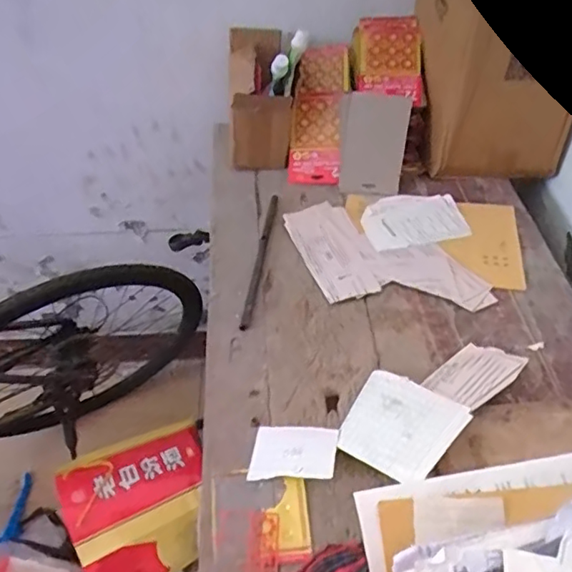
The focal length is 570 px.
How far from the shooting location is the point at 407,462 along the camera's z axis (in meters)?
0.56

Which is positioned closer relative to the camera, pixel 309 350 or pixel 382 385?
pixel 382 385

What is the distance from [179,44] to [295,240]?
0.53m

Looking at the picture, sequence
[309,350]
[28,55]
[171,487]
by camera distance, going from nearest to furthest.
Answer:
1. [309,350]
2. [28,55]
3. [171,487]

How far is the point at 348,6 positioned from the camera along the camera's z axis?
138.6 cm

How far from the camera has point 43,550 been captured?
122.2cm

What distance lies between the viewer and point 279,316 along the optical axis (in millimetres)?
762

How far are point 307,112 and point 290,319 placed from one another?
0.41 m

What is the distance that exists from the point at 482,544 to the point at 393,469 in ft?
0.40

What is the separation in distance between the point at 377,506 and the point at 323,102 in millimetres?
684

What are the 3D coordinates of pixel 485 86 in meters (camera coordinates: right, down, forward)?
(0.299, -0.297, 0.855)

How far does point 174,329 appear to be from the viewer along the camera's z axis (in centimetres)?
149.2

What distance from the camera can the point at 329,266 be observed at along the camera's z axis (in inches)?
31.94

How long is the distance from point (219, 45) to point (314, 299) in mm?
680

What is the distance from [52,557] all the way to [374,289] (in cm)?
94.8

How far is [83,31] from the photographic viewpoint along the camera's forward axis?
0.89 meters

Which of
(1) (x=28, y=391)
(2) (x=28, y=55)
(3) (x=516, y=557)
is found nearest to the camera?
(3) (x=516, y=557)

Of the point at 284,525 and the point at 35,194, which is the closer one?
the point at 284,525

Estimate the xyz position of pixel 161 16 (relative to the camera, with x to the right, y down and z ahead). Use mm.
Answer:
(-226, -492, 1044)

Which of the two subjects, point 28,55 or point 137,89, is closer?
point 28,55

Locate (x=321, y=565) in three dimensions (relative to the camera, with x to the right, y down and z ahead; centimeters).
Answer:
(3.1, 24.8, 50.8)

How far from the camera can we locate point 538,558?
0.43m

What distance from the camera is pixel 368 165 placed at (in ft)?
3.05
